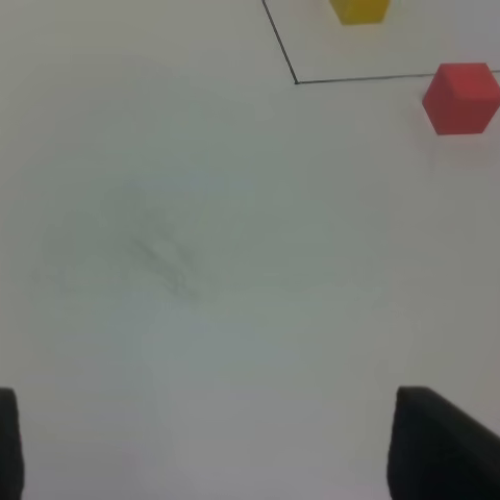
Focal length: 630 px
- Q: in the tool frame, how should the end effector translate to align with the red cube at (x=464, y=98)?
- right 182 mm, up 3 mm
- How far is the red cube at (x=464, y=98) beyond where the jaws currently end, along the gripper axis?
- 338 mm
